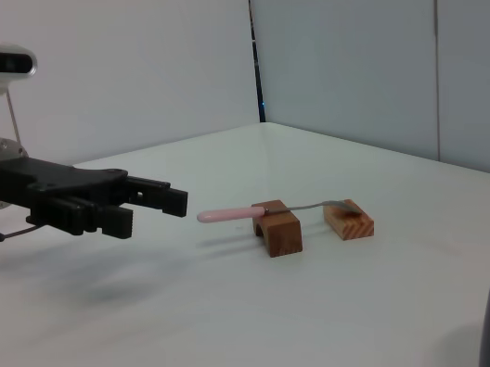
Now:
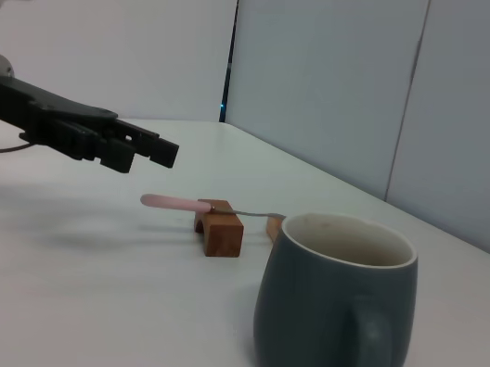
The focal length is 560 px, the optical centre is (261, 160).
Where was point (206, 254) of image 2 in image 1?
[270, 255]
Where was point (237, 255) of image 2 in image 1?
[300, 249]
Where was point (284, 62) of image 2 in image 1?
[307, 49]
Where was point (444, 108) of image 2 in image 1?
[475, 55]
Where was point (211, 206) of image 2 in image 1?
[264, 209]
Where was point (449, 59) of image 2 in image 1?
[469, 4]
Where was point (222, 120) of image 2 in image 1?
[262, 118]
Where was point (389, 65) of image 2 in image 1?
[410, 25]
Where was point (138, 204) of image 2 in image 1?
[195, 223]
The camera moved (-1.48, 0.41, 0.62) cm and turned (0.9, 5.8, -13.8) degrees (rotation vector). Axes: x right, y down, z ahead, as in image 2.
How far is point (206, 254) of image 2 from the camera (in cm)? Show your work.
Match in image 1: (270, 255)
Lens distortion: small
Corrected for the turn = (270, 255) rotated by (-0.9, -5.8, 13.8) degrees = (189, 257)
Shift in x = 189 - 206 = -17 px
Pixels from centre = 189 - 261 = -72 px
Depth = (focal length · move right - pixels from centre · move ahead) / shift = (560 · (-1.48) - (-72) · 0.62) / (-17) = (-828.8 - (-44.64)) / (-17) = -784.16 / (-17) = 46.1 cm
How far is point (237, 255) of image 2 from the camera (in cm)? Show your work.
Match in image 1: (300, 249)
Lens distortion: small
Corrected for the turn = (300, 249) rotated by (-0.9, -5.8, 13.8) degrees = (220, 258)
Shift in x = 220 - 237 = -17 px
Pixels from centre = 220 - 261 = -41 px
Depth = (focal length · move right - pixels from centre · move ahead) / shift = (560 · (-1.48) - (-41) · 0.62) / (-17) = (-828.8 - (-25.42)) / (-17) = -803.38 / (-17) = 47.3 cm
